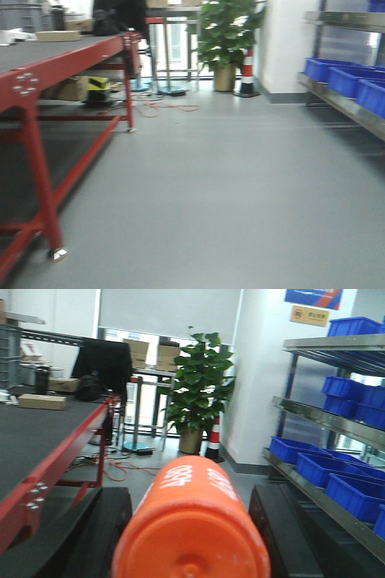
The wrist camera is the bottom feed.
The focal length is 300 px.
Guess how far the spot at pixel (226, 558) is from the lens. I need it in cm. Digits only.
8.4

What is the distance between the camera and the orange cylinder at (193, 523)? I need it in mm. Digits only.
85

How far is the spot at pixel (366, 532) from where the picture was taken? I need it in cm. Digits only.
191.1

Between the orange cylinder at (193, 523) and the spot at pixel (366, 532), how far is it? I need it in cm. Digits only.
226.9

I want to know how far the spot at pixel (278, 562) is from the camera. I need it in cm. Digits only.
7.9

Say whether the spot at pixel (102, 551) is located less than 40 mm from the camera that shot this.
No

